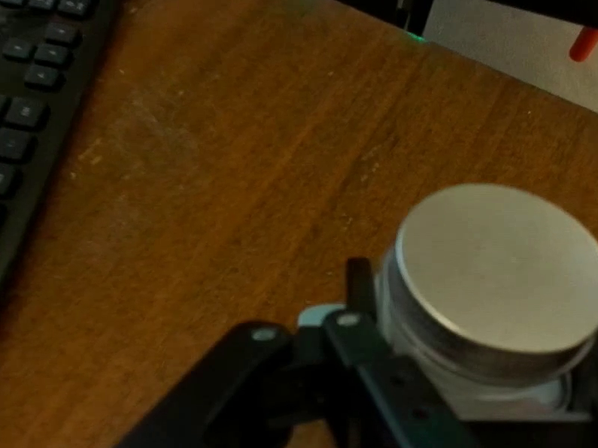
Is the silver lid broader than 3 inches? Answer yes or no.
no
Please say which way the silver lid must be moved horizontally for it to be centred in this photo.
left
